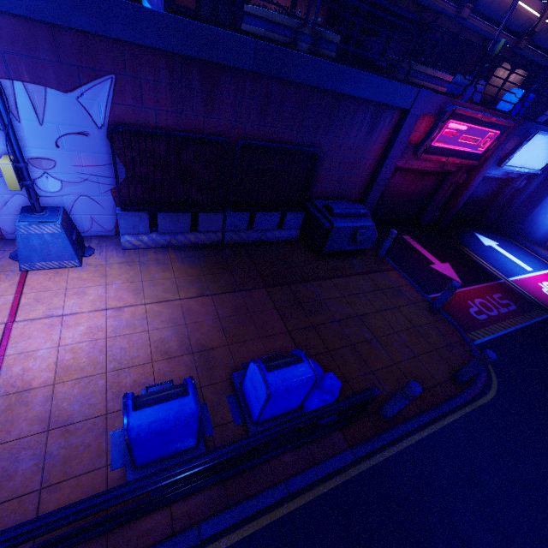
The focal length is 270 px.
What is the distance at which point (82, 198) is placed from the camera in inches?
247

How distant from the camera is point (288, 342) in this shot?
5895 mm

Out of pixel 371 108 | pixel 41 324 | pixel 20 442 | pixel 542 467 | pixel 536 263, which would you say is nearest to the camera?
pixel 20 442

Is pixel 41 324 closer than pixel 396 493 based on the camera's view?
No

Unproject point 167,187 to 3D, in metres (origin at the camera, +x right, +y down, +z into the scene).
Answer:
(-2.49, -2.01, 6.40)

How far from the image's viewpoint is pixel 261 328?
6004 millimetres

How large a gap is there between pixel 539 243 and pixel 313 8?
15.4 metres

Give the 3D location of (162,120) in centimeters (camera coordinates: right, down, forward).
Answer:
(-239, -329, 586)

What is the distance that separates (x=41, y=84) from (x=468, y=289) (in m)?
12.5

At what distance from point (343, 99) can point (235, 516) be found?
881cm

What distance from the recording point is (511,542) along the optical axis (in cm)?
427

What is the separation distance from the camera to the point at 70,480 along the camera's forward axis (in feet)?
11.4

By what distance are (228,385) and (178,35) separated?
6.28m

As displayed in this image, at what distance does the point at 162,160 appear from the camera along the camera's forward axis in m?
6.40

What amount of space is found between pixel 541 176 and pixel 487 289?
8260 mm

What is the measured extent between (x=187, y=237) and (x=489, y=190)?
15266mm

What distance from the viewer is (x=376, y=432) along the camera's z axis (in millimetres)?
4863

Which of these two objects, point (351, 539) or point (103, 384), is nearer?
point (351, 539)

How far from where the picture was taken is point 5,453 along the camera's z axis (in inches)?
139

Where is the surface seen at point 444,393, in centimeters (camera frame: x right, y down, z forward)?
(364, 255, 584)

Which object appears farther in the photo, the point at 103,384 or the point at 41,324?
the point at 41,324

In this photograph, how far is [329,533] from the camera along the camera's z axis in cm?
384

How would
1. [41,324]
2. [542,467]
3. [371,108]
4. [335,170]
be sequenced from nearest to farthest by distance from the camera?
[41,324]
[542,467]
[371,108]
[335,170]
